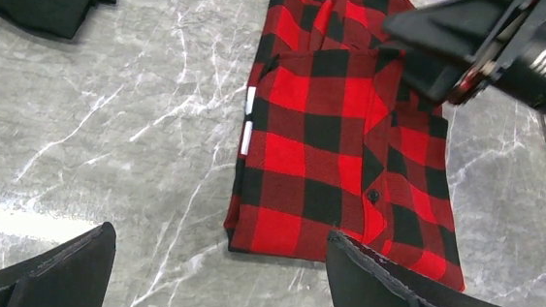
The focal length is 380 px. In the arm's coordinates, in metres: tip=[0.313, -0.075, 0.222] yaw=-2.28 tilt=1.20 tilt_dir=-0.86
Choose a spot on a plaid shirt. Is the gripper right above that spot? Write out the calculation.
Plaid shirt: at (342, 152)
Spot straight below the gripper: (143, 273)
Gap right in the image ≈ 0.180 m
Gap up in the image ≈ 0.122 m
Image right, in the arm's axes = (cos(yaw), sin(yaw)) = (cos(-2.28), sin(-2.28)) = (-0.651, -0.759)
Image up, in the arm's axes = (-sin(yaw), cos(yaw)) = (0.759, -0.651)
Move = gap right * image right + gap up * image up = 0.180 * (-0.651, -0.759) + 0.122 * (0.759, -0.651) = (-0.025, -0.216) m
Target = tip + move = (0.313, -0.075) + (-0.025, -0.216) = (0.288, -0.291) m
Length of the move = sqrt((-0.025)^2 + (-0.216)^2) = 0.217 m
Lined up (within 0.02 m)? 0.217 >= 0.02, so no
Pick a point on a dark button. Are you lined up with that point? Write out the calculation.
Dark button: at (374, 196)
Spot straight below the gripper: (143, 273)
Gap right in the image ≈ 0.207 m
Gap up in the image ≈ 0.077 m
Image right, in the arm's axes = (cos(yaw), sin(yaw)) = (cos(-2.28), sin(-2.28)) = (-0.651, -0.759)
Image up, in the arm's axes = (-sin(yaw), cos(yaw)) = (0.759, -0.651)
Move = gap right * image right + gap up * image up = 0.207 * (-0.651, -0.759) + 0.077 * (0.759, -0.651) = (-0.076, -0.207) m
Target = tip + move = (0.313, -0.075) + (-0.076, -0.207) = (0.237, -0.282) m
Length of the move = sqrt((-0.076)^2 + (-0.207)^2) = 0.221 m
Lined up (within 0.02 m)? 0.221 >= 0.02, so no
